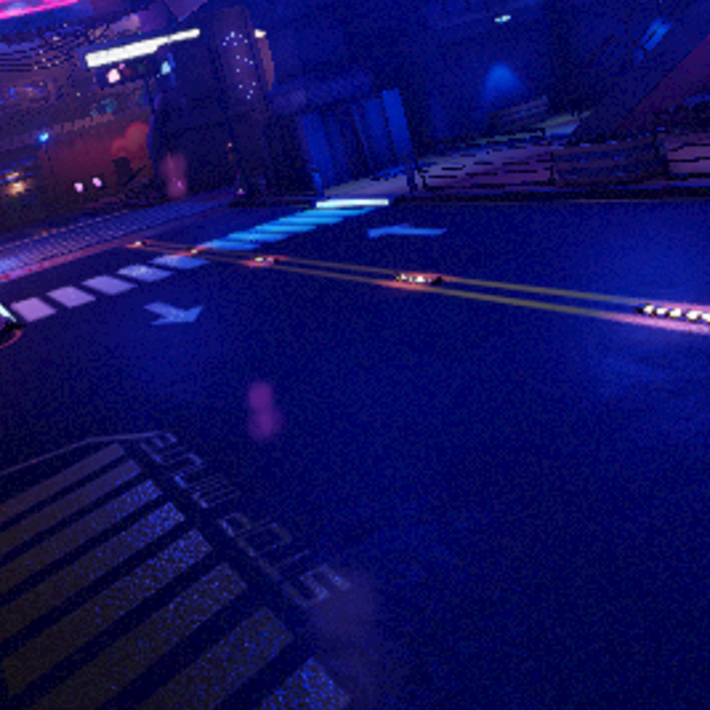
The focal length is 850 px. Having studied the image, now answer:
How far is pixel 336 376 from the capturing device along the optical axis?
10.4 metres

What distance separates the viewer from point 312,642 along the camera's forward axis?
5.52 meters

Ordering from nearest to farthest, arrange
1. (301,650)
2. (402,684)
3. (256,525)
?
(402,684) < (301,650) < (256,525)

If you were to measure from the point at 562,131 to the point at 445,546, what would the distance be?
2353 cm

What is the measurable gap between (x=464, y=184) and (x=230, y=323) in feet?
32.7

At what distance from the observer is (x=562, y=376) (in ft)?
29.1

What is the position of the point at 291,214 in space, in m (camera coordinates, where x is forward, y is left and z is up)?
(26.80, 2.15, 4.56)

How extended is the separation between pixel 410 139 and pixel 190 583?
93.4ft

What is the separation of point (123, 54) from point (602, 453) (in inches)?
1117

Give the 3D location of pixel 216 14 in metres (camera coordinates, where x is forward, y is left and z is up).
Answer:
(45.75, 7.86, 19.26)

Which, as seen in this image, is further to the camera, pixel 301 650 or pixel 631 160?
pixel 631 160

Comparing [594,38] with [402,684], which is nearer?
[402,684]

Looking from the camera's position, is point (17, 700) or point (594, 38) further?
point (594, 38)

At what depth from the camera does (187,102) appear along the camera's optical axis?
4644 cm

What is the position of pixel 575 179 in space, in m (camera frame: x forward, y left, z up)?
(17.68, -4.24, 3.59)

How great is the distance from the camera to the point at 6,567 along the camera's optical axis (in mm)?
7292

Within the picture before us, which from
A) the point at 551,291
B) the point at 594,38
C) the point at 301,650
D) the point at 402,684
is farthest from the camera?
the point at 594,38

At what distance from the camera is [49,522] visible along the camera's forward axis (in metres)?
8.02

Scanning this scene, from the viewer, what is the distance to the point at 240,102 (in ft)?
156

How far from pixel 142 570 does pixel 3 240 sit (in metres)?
48.7

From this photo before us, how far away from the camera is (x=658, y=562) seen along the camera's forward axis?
18.6 ft

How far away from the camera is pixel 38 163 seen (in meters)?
64.5

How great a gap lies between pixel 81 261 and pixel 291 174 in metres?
8.35
